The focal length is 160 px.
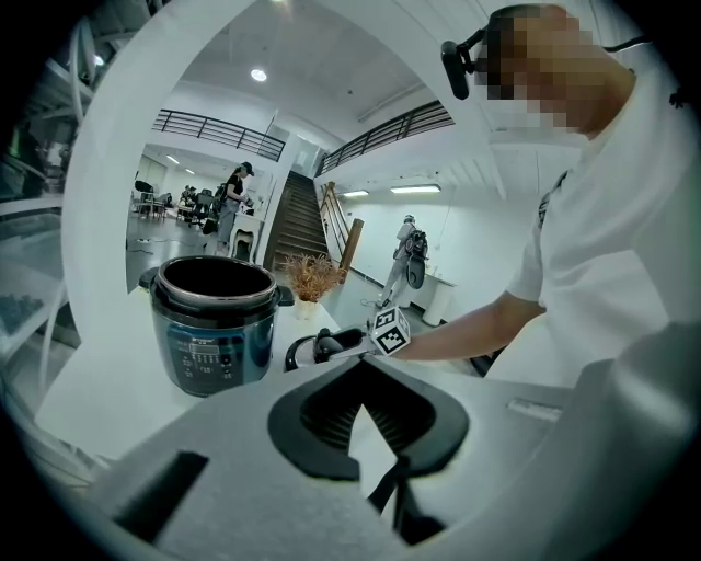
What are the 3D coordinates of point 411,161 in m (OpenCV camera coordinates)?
(1.048, -2.152, 2.601)

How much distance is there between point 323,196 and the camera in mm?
4618

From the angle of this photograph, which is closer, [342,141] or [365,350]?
[365,350]

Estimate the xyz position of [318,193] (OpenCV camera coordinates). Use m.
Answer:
(-1.158, -2.690, 4.861)

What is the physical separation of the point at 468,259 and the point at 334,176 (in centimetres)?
395.7

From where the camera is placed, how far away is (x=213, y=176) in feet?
13.352

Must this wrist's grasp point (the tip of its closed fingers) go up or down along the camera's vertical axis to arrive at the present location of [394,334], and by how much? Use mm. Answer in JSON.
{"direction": "down", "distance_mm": 67}

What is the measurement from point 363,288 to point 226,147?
619.6 cm

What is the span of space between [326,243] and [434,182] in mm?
2836

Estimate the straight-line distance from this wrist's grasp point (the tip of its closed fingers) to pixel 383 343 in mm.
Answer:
248

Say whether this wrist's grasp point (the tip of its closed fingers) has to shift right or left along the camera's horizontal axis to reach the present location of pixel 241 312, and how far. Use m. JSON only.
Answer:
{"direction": "left", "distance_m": 0.175}

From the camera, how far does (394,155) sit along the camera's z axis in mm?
2645

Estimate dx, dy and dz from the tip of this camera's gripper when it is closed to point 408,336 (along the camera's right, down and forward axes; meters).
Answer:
(0.108, 0.076, 0.229)

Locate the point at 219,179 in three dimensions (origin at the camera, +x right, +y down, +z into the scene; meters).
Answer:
(-4.624, -3.384, 4.218)

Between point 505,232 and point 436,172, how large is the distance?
1.661 metres

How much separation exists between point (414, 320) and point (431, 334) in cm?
250.6

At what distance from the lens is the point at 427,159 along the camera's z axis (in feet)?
7.672

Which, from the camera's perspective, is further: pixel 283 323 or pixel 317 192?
pixel 317 192

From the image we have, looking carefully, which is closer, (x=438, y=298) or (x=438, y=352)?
(x=438, y=352)

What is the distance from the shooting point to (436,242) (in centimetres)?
309.2

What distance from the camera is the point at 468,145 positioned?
150.4cm

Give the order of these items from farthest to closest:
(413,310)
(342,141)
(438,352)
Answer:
(342,141) → (413,310) → (438,352)

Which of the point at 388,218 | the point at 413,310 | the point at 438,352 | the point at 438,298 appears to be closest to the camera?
the point at 438,352

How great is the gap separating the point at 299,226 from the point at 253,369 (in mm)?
3875

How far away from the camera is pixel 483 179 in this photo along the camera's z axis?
2198 millimetres

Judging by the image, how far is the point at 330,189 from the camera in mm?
4406

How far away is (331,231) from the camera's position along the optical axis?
397.7 centimetres
